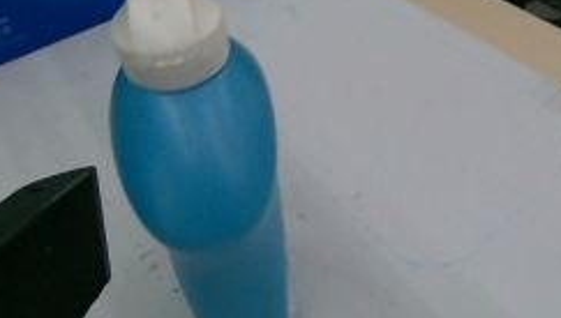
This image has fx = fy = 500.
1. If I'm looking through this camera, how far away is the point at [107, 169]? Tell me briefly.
36.4 centimetres, roughly.
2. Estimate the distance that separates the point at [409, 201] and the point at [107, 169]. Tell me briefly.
Close to 21.2 centimetres.
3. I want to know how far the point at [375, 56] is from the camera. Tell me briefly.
Around 41.9 centimetres.
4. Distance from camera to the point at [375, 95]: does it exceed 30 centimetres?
yes
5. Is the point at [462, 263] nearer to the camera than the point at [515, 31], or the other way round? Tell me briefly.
The point at [462, 263], by the look of it.
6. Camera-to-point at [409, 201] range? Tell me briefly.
About 32.1 centimetres from the camera.
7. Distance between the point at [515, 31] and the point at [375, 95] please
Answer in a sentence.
That's roughly 17.0 centimetres.
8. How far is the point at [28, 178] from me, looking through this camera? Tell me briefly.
36.5 centimetres or so.
